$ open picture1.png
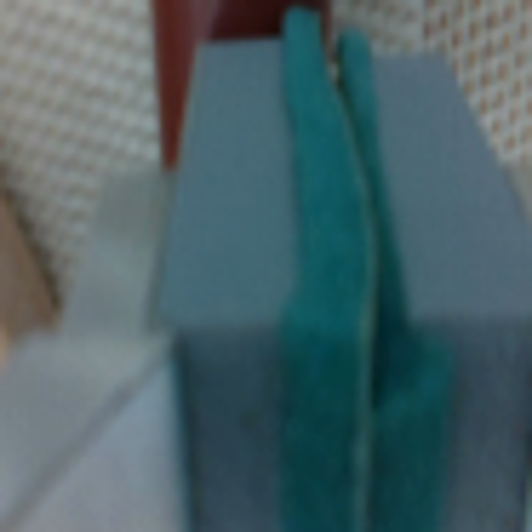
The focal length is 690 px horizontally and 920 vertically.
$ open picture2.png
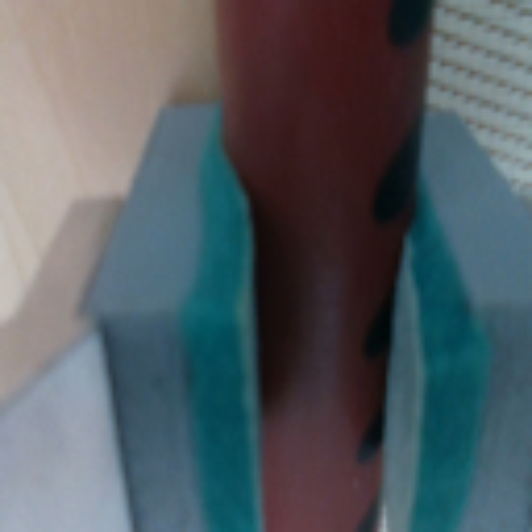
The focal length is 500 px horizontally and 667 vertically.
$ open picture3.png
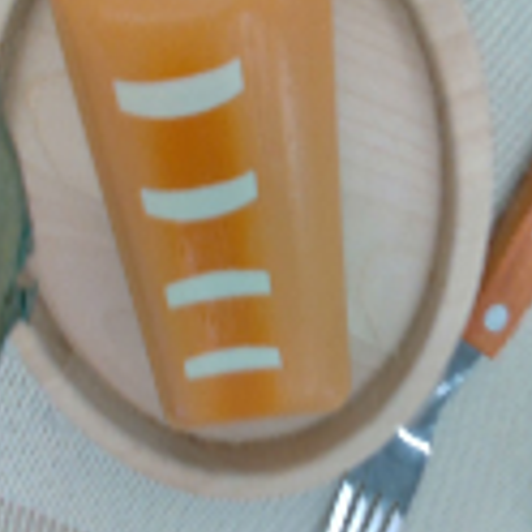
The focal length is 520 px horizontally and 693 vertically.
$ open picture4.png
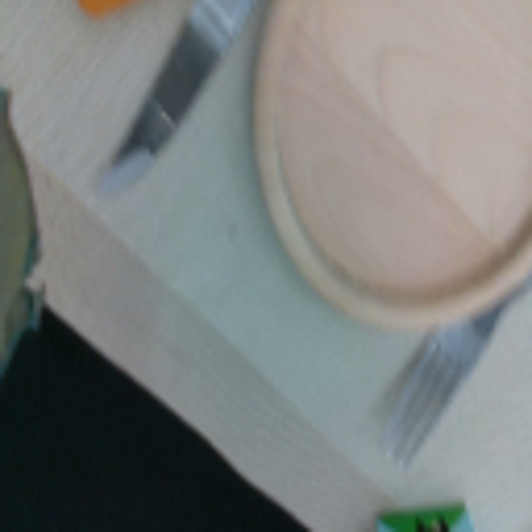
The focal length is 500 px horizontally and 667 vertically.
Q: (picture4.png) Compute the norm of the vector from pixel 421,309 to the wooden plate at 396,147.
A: Best guess: 2.2 inches.
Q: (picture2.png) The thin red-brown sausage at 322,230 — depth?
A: Around 2.3 inches.
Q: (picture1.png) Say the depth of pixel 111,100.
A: It's about 3.2 inches away.
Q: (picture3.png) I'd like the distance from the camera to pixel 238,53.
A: It's roughly 4.0 inches from the lens.
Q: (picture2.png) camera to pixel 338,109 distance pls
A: 2.1 inches.
